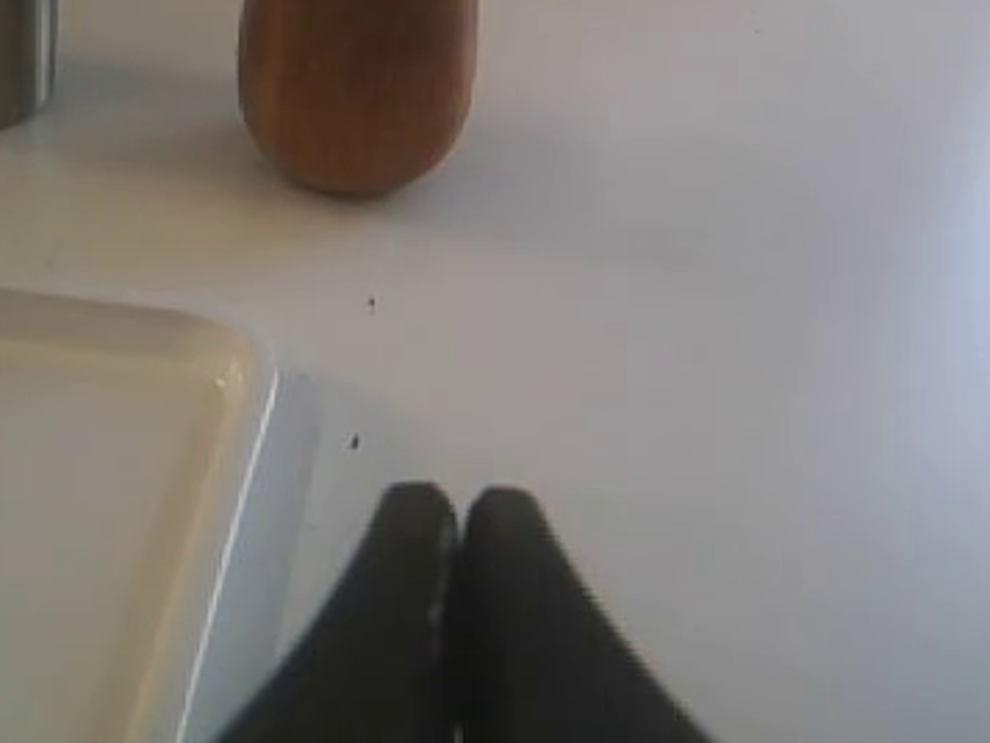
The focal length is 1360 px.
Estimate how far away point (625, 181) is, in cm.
47.0
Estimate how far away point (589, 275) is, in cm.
42.2
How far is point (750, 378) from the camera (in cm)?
39.0
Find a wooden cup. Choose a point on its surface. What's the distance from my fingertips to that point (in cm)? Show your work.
Where the fingertips would meet: at (462, 639), depth ≈ 12.0 cm
Wooden cup: at (359, 15), depth ≈ 39.0 cm
Ahead = object depth - fingertip depth = 39.0 - 12.0 = 27.0 cm
Right of the fingertips ≈ -2.6 cm
Down from the fingertips ≈ -10.3 cm
Straight-line distance = √(ahead² + right² + down²) = √(27.0² + (-2.6)² + (-10.3)²) = 29.0 cm
